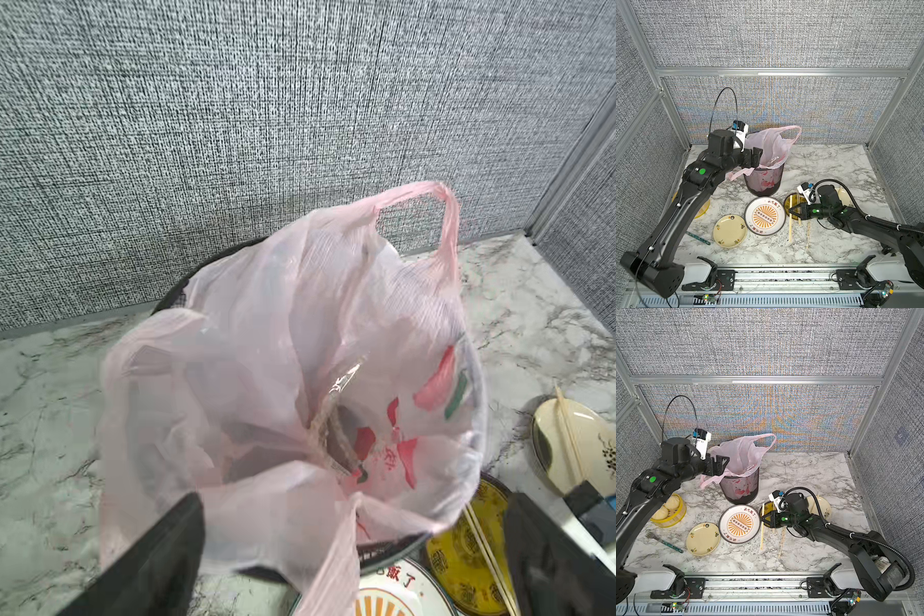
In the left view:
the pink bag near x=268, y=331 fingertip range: 0.214 m.
